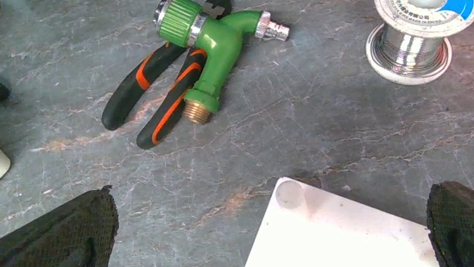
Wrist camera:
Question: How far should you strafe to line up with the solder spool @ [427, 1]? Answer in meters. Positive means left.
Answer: -0.106

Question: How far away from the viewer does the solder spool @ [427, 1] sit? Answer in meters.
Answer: 0.217

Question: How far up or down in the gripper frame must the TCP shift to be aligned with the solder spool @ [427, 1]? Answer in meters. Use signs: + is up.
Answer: 0.025

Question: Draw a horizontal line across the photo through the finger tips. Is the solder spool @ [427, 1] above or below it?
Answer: above

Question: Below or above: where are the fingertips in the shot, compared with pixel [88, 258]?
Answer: above

